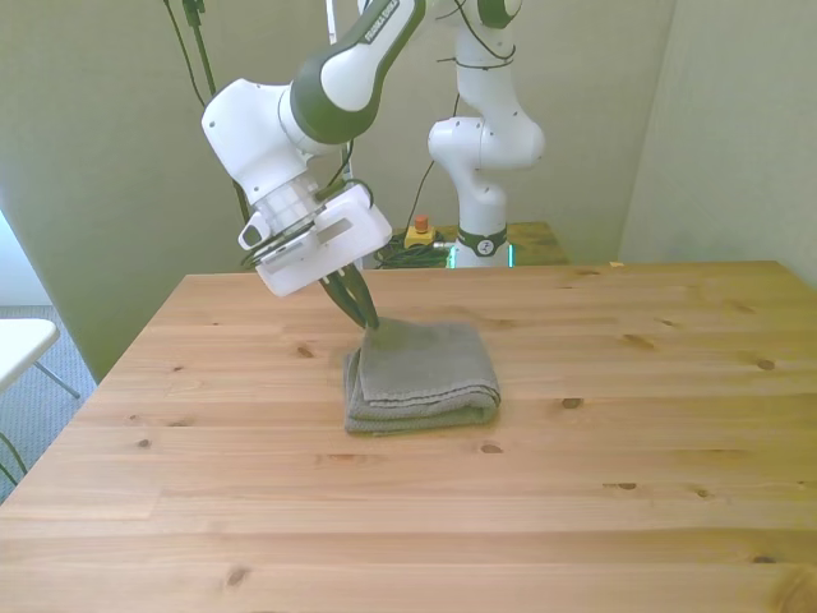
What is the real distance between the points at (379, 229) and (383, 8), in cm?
26.1
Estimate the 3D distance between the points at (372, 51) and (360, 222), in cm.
19.6
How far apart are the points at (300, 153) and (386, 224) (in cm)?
14.2
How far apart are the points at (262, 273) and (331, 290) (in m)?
0.099
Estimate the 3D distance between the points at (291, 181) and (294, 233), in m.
0.064
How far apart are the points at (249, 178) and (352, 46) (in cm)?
19.3
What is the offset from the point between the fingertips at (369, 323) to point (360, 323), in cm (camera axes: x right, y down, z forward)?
-1.2, 0.0, -0.9
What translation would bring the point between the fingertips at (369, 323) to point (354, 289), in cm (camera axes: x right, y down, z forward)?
-1.8, -4.8, -3.5
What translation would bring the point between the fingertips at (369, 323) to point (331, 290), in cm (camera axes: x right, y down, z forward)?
-5.1, -4.6, -2.3
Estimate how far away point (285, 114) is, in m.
0.601
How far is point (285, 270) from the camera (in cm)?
68.3
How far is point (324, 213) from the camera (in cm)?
62.3
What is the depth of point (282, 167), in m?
0.605
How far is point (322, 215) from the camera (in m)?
0.625
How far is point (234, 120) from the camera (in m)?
0.577
